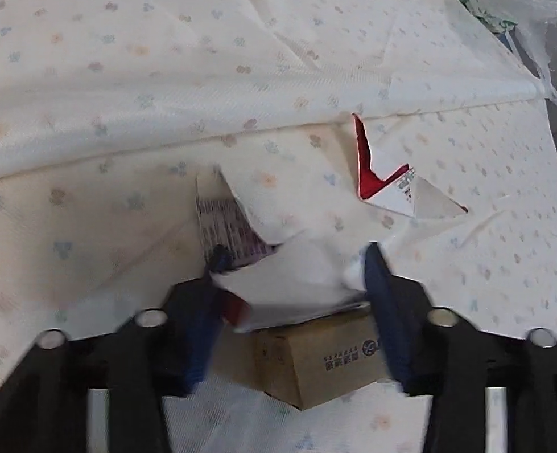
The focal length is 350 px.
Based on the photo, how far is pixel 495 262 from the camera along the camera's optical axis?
203 mm

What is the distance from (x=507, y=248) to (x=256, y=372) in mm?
197

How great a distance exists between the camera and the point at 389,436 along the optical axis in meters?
0.134

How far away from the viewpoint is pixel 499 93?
0.283 m

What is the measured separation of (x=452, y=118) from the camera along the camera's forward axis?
9.59 inches

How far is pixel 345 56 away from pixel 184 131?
13.3cm

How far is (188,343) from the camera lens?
0.252 feet

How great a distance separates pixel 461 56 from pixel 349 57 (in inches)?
7.43

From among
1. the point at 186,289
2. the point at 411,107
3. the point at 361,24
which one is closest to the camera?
the point at 186,289

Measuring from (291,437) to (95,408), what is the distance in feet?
0.238

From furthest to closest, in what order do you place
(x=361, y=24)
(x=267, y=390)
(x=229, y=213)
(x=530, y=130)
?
(x=530, y=130), (x=361, y=24), (x=229, y=213), (x=267, y=390)

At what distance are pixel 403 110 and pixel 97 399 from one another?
0.219 meters

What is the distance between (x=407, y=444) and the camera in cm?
13.6

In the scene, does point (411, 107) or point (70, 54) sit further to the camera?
point (411, 107)

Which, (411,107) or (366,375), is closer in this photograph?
(366,375)

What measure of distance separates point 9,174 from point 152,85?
0.227 ft

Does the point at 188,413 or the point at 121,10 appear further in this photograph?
the point at 121,10

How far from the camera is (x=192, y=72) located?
0.507 ft

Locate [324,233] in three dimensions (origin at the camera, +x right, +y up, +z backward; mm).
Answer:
(21, -3, -158)

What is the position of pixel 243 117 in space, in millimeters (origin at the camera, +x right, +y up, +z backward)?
(-15, 45, -140)

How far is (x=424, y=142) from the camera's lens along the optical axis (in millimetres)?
214

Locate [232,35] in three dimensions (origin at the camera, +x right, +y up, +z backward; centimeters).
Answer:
(-2.7, 10.6, -17.5)

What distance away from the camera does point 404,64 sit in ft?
0.759
